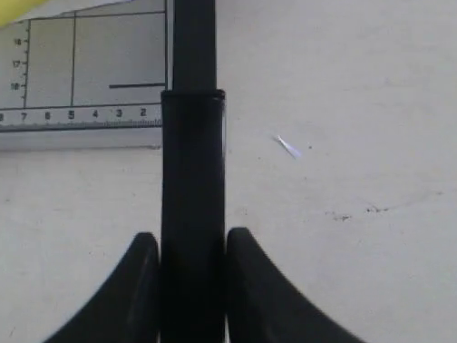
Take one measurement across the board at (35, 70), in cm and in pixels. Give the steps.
Physical size: about 5.8 cm
Edges: (34, 19), (37, 148)
Size in the image = sqrt((37 - 34)^2 + (148 - 19)^2) = 129 px
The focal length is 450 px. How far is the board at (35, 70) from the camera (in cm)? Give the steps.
Depth = focal length * physical size / size in the image = 450 * 5.8 / 129 = 20.2 cm
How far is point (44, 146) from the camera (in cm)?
21.4
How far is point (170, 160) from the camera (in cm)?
10.3
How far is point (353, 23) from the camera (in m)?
0.22
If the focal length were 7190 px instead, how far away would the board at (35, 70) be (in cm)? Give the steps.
Depth = focal length * physical size / size in the image = 7190 * 5.8 / 129 = 323.3 cm
